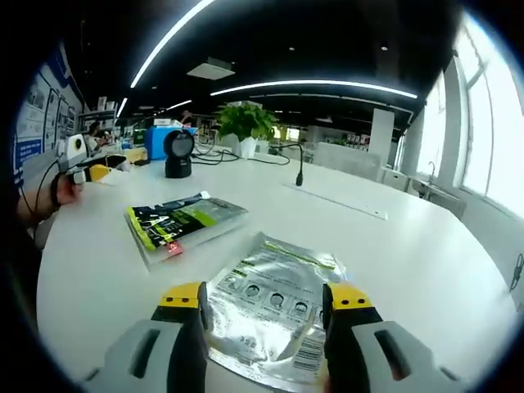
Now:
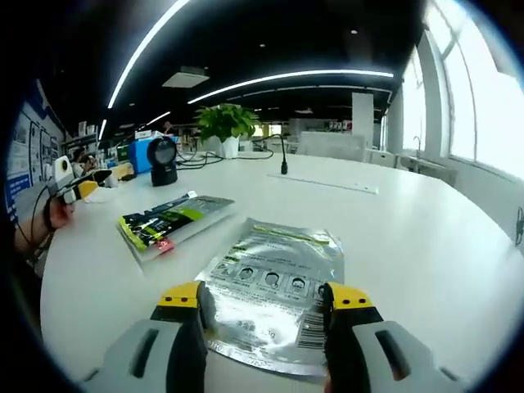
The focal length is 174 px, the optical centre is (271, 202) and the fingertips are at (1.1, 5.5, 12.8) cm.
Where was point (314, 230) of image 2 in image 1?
[322, 254]
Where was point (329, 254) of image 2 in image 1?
[333, 280]
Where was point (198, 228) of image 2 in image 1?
[209, 235]
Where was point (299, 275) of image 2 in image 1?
[302, 299]
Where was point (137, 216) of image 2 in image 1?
[147, 210]
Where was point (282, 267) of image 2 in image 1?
[288, 289]
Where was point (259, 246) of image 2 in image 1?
[267, 263]
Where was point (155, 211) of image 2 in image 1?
[166, 208]
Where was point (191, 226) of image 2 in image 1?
[202, 232]
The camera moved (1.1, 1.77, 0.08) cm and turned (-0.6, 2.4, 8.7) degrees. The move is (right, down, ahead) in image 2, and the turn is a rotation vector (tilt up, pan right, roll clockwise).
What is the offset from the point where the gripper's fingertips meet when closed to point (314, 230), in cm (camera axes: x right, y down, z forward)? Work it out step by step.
Match in image 1: (322, 254)
Lens distortion: too large to triangulate
Depth by eye ≈ 20.6 cm
Right of the camera = (x − centre x) × depth / focal length = (314 − 271) × 20.6 / 174 = 5.1 cm
Down from the camera = (y − centre y) × depth / focal length = (230 − 202) × 20.6 / 174 = 3.3 cm
From the fingertips = (right, down, depth) − fingertips = (5.1, 3.3, 20.6) − (1.1, 5.5, 12.8) = (4.0, -2.2, 7.8) cm
If I closed now, would that point be between the fingertips? no
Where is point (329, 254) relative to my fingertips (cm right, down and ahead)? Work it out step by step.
Match in image 1: (333, 280)
Lens distortion: too large to triangulate
Depth by eye ≈ 16.1 cm
Right of the camera ≈ 5.7 cm
Down from the camera ≈ 5.1 cm
From the fingertips = (right, down, depth) − fingertips = (5.7, 5.1, 16.1) − (1.1, 5.5, 12.8) = (4.6, -0.4, 3.3) cm
If I closed now, would that point be between the fingertips? no
